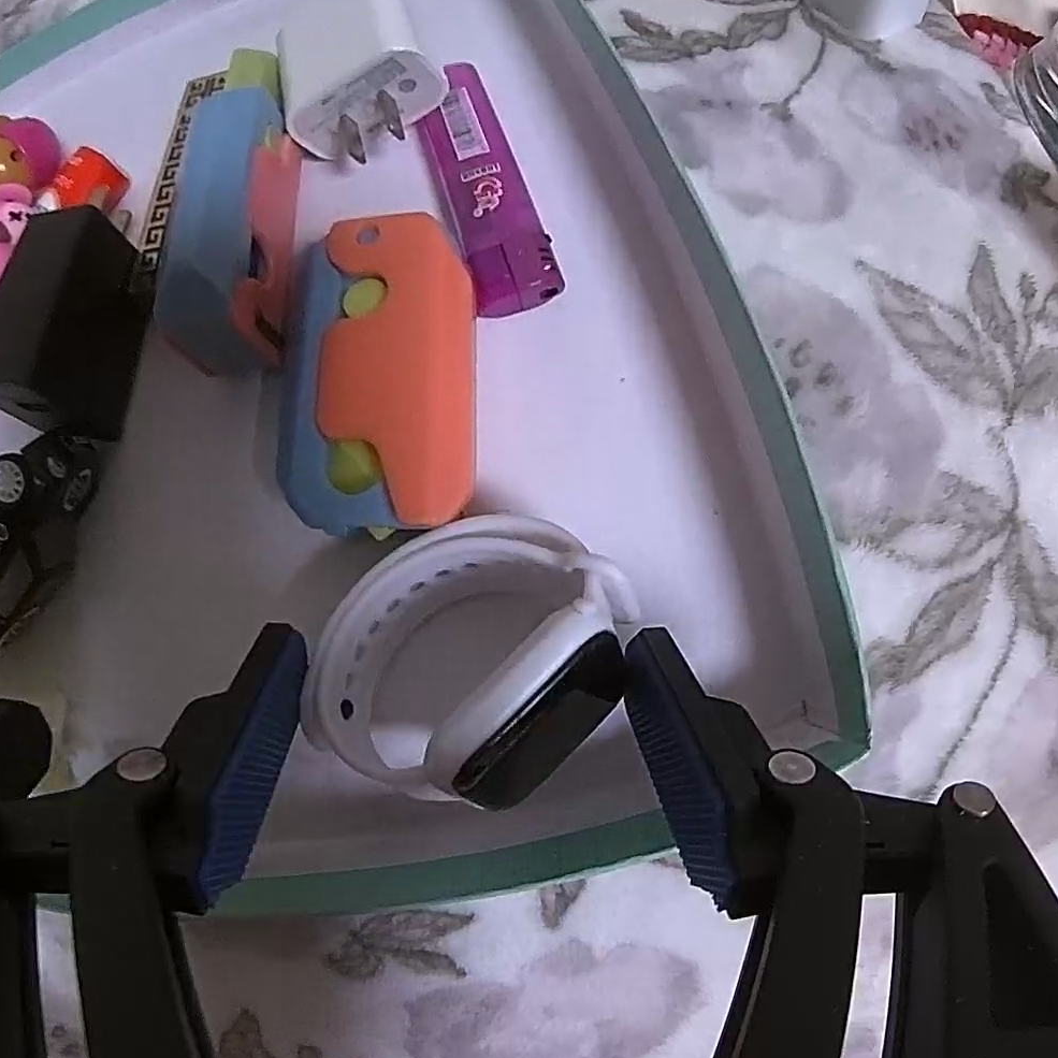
The span of the orange-and-blue toy @ x=376, y=425 from edge to edge is 1.6 in.
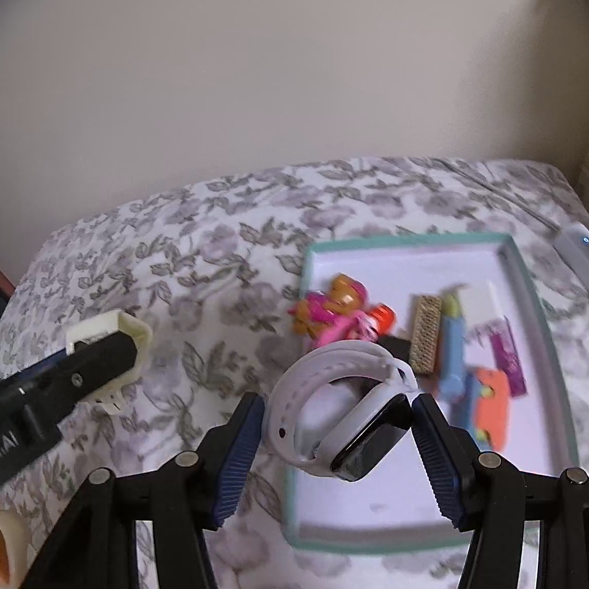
The span of the white smartwatch from edge to edge is 2.1 in.
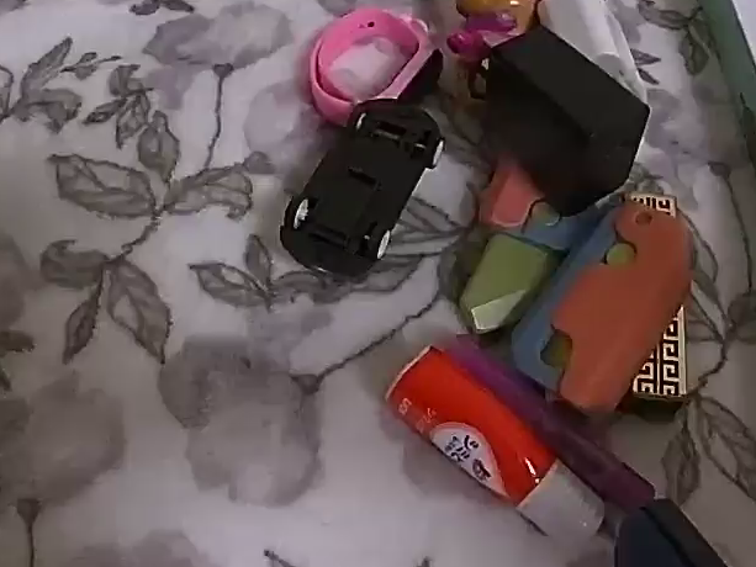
The span of the black toy car from edge to edge is 1.3 in.
